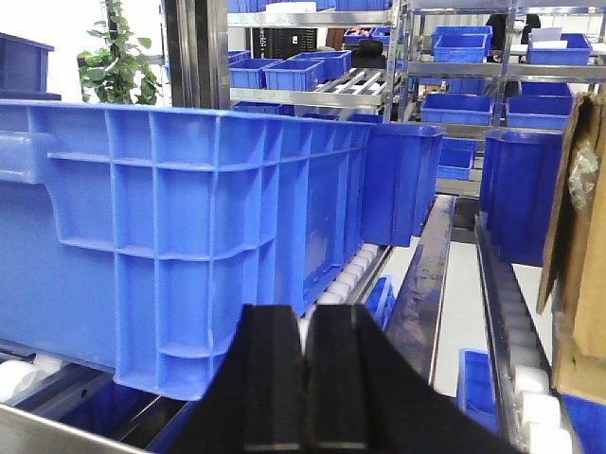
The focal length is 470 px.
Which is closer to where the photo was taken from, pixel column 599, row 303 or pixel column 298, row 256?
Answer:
Pixel column 599, row 303.
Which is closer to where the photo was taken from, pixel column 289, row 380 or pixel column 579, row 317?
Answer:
Pixel column 289, row 380.
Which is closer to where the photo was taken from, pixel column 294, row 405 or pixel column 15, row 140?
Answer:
Pixel column 294, row 405.
